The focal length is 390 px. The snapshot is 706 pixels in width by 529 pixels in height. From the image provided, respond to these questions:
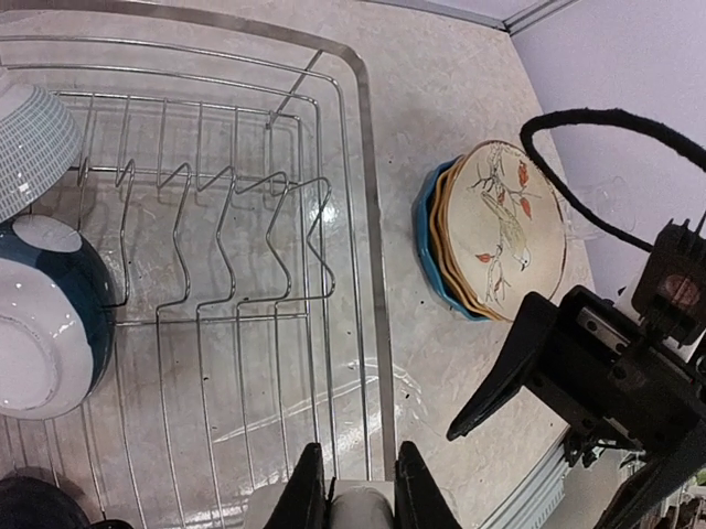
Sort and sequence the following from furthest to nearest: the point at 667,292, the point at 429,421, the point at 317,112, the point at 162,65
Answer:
the point at 429,421 > the point at 317,112 > the point at 162,65 > the point at 667,292

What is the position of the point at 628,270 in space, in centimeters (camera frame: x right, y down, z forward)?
(54.0, 1.0, 63.8)

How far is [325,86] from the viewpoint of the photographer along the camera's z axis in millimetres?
374

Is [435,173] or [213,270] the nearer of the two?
[213,270]

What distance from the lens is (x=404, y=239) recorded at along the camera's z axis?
1.323 ft

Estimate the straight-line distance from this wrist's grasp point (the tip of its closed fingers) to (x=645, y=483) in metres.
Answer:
0.133

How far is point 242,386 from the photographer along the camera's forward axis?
11.57 inches

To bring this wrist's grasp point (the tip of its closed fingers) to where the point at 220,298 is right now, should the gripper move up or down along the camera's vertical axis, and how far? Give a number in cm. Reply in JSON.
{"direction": "up", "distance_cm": 2.5}

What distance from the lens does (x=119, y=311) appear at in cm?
25.0

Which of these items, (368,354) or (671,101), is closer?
(368,354)

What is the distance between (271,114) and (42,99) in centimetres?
21.5

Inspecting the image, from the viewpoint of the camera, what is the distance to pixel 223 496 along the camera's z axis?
0.882 ft

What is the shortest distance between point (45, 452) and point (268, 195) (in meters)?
0.281

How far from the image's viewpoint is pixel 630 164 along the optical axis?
1.920 feet

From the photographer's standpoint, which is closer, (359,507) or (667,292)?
(359,507)

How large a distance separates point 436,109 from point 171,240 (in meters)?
0.355

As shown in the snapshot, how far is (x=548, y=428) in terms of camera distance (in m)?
0.523

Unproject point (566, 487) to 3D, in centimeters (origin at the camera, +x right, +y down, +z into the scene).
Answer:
(37.9, 39.7, 54.6)

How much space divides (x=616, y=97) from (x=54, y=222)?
81.2 cm

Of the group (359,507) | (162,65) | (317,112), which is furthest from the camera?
(317,112)

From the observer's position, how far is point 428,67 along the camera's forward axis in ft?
1.534

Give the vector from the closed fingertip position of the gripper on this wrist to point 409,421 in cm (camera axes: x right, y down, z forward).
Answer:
(5.6, 11.0, 28.4)

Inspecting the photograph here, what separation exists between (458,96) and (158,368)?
485 millimetres

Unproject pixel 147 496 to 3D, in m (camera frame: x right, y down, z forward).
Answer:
(-0.161, 0.180, 0.236)

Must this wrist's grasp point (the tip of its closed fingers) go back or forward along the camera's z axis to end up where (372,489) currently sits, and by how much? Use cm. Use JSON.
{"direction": "back", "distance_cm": 2.0}

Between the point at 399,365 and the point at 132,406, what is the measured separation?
0.250 metres

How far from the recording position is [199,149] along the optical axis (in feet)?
0.976
